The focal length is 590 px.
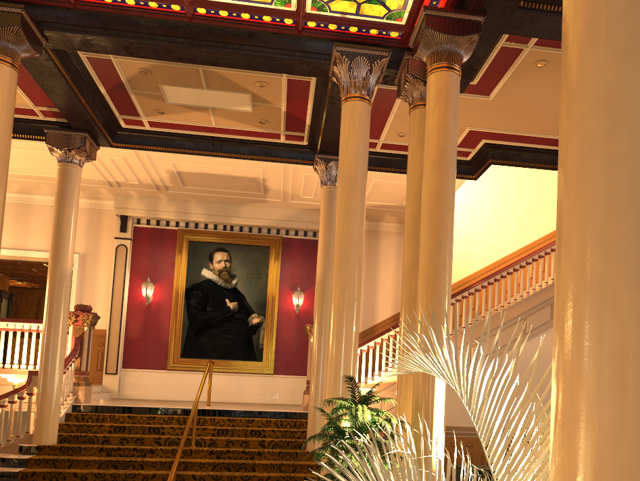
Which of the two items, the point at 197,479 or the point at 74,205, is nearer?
the point at 197,479

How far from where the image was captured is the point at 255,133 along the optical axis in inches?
412

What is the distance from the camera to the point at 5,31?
6.97 metres

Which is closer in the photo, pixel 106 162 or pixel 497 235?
pixel 106 162

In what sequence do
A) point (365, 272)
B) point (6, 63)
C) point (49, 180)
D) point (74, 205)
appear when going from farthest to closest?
point (365, 272)
point (49, 180)
point (74, 205)
point (6, 63)

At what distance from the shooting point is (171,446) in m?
9.28

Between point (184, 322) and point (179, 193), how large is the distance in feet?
9.92

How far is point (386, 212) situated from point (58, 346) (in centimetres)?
813

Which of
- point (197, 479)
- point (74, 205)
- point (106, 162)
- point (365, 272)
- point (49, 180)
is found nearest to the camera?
point (197, 479)

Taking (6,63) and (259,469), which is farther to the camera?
(259,469)

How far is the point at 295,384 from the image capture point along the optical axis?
14213 mm

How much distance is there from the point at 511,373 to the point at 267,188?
12.1 metres

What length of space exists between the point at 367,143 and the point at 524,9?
82.4 inches

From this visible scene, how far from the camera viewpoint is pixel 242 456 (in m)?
9.06

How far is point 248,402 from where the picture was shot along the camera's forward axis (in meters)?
14.0

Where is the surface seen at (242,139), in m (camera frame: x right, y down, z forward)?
(-1.34, -1.69, 10.68)

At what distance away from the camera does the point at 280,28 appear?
294 inches

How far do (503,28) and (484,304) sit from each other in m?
6.00

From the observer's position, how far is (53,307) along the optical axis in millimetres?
9476

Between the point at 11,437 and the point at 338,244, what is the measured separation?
20.5 ft

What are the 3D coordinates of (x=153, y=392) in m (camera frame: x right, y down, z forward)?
(-3.93, 3.61, 13.93)

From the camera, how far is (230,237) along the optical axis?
14.9 metres

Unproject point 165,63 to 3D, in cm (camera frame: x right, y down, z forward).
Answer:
(-205, -228, 846)
